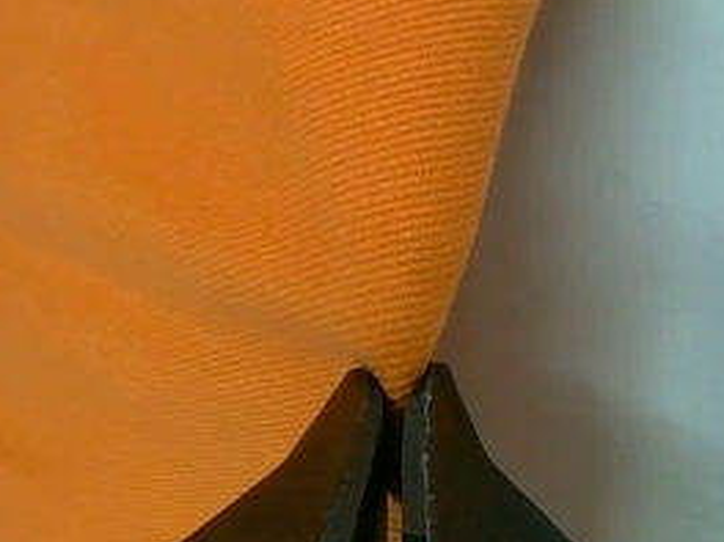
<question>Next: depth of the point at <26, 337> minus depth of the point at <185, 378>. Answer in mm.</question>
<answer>40</answer>
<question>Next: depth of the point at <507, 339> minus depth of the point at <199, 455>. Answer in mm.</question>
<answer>31</answer>
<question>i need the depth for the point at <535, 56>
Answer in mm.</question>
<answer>210</answer>
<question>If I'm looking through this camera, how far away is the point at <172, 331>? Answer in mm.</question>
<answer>196</answer>
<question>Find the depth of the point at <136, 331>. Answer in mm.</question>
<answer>204</answer>
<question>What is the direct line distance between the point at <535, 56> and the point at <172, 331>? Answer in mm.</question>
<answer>86</answer>
